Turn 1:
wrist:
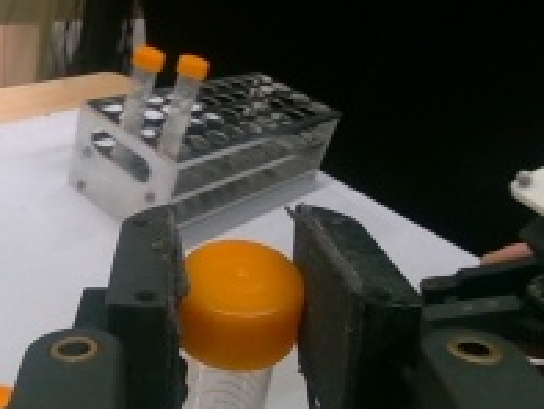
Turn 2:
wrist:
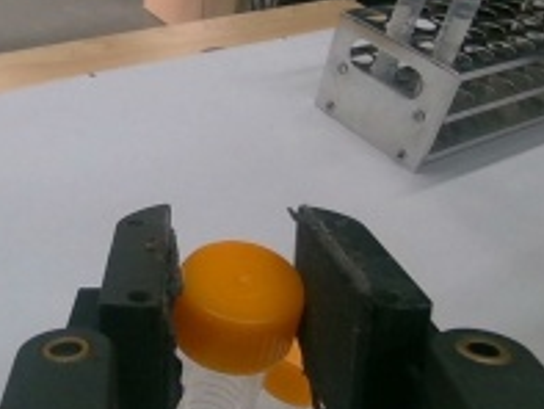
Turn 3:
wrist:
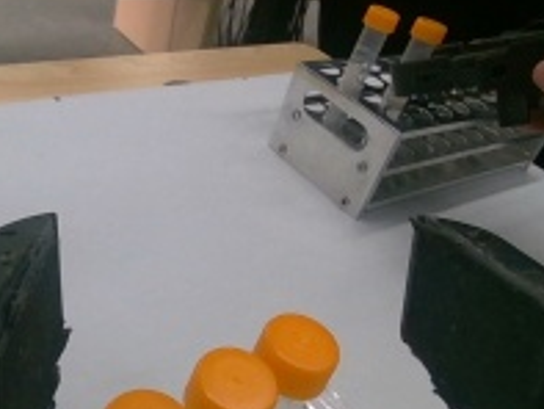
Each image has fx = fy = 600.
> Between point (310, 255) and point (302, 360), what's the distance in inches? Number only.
9.7
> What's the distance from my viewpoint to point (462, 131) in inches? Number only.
19.0
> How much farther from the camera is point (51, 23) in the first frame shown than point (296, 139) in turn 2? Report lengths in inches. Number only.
53.9
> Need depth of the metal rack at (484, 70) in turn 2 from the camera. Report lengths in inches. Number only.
15.8
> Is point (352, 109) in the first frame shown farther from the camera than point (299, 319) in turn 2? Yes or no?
Yes.
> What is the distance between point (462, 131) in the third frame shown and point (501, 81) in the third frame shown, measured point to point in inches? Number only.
3.8
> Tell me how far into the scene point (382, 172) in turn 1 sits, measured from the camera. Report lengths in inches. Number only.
48.4
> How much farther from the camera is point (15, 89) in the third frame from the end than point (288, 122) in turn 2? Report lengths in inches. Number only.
7.5
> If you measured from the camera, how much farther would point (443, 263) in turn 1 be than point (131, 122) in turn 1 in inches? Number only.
4.6
